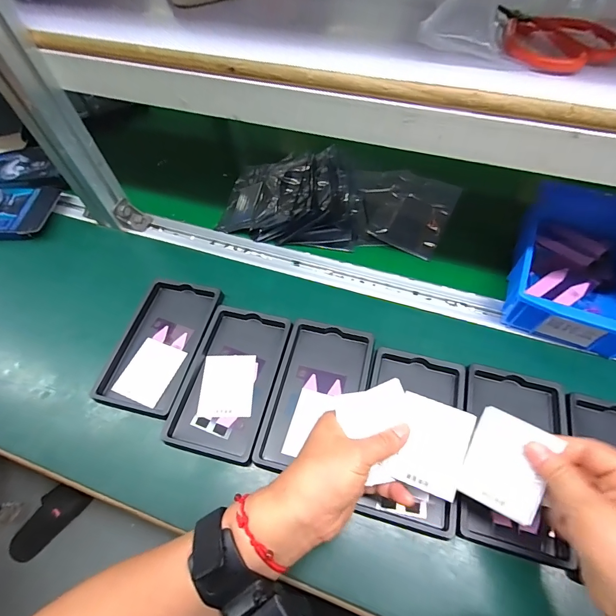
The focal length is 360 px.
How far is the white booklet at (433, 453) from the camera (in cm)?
29.1
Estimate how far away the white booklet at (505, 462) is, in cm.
27.8
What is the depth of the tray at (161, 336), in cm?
41.7
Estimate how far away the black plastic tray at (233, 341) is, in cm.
38.8
